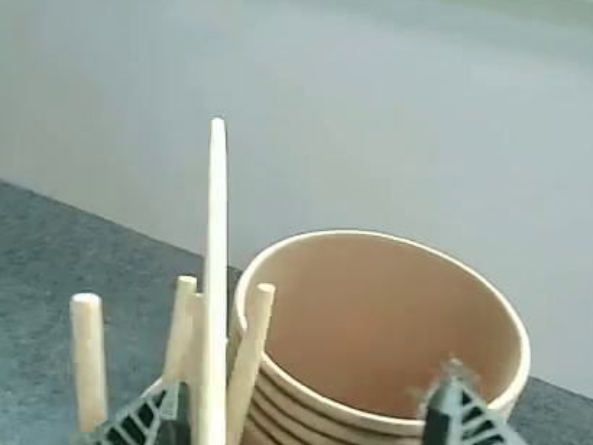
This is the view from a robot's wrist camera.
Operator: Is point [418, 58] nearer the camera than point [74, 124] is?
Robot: Yes
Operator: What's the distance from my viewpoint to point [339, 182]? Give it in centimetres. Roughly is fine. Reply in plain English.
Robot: 48 cm from the camera.
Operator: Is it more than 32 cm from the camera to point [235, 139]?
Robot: Yes
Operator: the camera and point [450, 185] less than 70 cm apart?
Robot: Yes
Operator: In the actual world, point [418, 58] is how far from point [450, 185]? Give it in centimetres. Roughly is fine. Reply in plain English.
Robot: It's about 9 cm.
